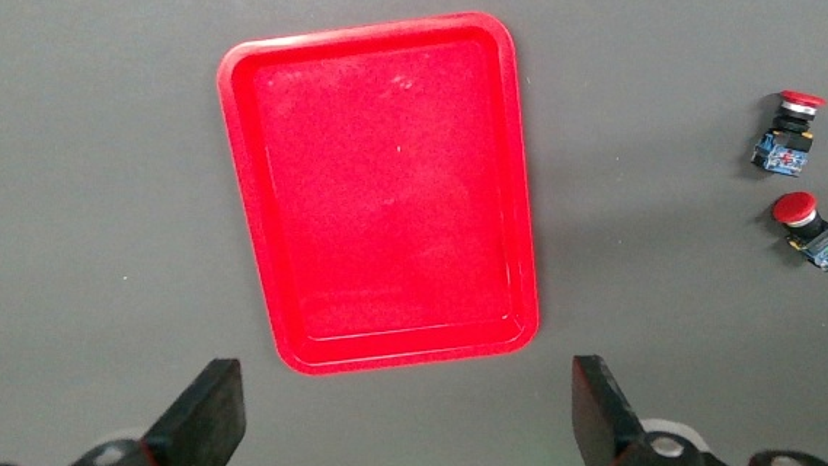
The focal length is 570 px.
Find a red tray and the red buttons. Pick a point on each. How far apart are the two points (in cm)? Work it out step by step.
Red tray: at (376, 190), depth ≈ 55.3 cm
Red buttons: at (790, 136), depth ≈ 51.9 cm
Gap in the image plane ≈ 39.1 cm
Depth gap = 55.3 - 51.9 = 3.4 cm
Straight-line distance = √(gap in the image plane² + depth gap²) = √(39.1² + 3.4²) = 39.2 cm
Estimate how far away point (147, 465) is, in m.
0.10
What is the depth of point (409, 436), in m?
0.63
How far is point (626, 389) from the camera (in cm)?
61.4
